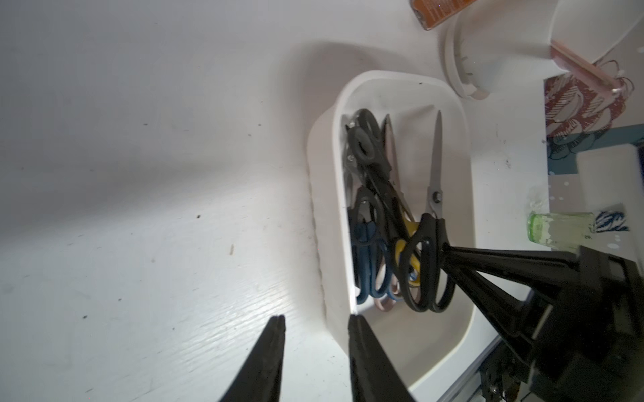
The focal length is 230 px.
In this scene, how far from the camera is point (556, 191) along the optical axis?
0.567 metres

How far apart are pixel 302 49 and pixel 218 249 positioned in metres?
0.180

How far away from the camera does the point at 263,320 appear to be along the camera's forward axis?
0.195m

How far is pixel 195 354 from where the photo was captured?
17.1 cm

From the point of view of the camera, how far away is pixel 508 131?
0.414m

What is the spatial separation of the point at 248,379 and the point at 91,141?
0.541 feet

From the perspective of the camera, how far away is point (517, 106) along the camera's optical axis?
16.90 inches

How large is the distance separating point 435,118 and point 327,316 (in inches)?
8.61

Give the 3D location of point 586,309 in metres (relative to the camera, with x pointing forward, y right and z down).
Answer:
(0.134, 0.159, 0.063)

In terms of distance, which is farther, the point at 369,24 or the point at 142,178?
the point at 369,24

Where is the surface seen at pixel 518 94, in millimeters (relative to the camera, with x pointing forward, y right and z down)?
(431, 382, -183)

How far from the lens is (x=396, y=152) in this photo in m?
0.271

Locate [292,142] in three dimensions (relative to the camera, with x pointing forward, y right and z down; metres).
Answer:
(0.205, -0.024, -0.046)

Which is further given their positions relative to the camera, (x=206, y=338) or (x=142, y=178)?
(x=206, y=338)

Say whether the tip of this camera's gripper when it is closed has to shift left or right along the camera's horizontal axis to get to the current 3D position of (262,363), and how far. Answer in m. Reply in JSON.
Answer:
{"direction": "left", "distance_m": 0.017}

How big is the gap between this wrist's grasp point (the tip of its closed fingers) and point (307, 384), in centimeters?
17.1

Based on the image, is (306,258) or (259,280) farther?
(306,258)

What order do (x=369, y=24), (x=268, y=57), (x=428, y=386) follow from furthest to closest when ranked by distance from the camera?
(x=428, y=386) > (x=369, y=24) > (x=268, y=57)

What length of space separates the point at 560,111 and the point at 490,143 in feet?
1.112

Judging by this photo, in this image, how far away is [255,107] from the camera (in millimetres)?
188

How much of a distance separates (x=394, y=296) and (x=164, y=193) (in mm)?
235

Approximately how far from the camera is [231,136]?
0.180 meters

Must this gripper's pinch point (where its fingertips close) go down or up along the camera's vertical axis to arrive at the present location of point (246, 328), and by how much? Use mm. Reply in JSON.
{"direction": "down", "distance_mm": 53}

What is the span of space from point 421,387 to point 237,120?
38.0cm

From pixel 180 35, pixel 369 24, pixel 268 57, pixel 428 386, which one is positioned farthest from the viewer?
pixel 428 386

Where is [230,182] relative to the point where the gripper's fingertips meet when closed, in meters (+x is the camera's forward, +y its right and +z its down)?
(0.085, -0.070, -0.061)

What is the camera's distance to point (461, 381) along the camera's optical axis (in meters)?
0.348
